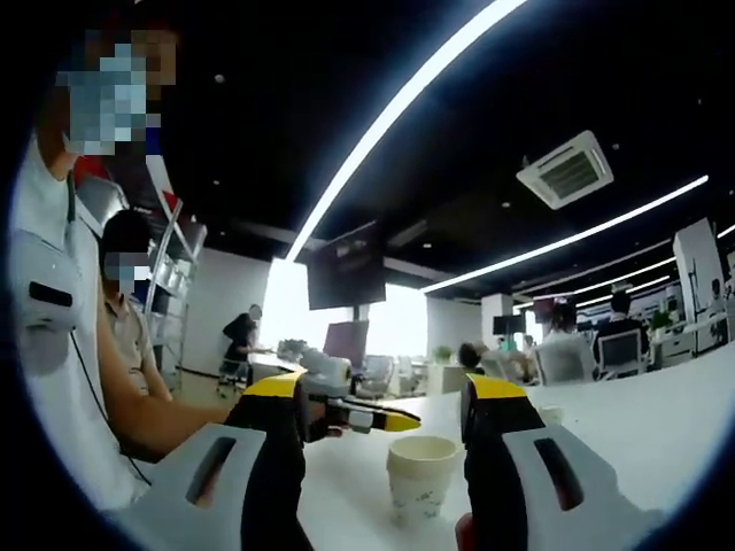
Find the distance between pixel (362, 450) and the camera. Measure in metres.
0.388 metres.

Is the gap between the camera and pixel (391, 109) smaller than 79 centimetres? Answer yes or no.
No.

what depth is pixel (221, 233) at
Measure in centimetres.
399.1 centimetres.

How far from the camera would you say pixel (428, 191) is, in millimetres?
3183 millimetres.

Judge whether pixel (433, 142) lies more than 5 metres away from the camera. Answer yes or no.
No.

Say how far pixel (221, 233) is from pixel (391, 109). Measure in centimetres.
404.0 centimetres.

